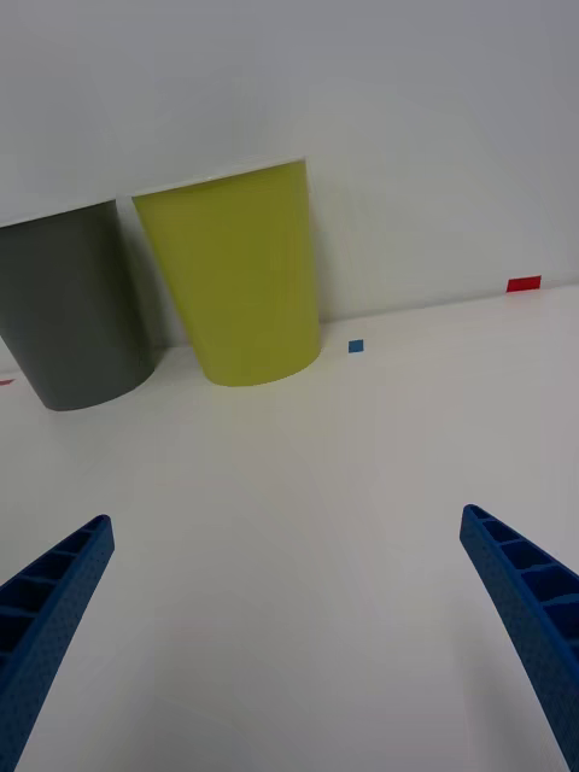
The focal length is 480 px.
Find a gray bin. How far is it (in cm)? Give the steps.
Position in the image: (71, 308)
Edges: (39, 219), (106, 401)
Span in pixels = √((106 − 39)² + (401 − 219)²) = 194 px
True span ≈ 22.5 cm
Distance = focal length × true span / span in pixels = 480 × 22.5 / 194 = 55.7 cm
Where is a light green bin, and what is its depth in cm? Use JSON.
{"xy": [241, 276], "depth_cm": 48.8}
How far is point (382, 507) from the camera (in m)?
0.339
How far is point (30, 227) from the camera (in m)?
0.477
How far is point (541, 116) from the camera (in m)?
0.549
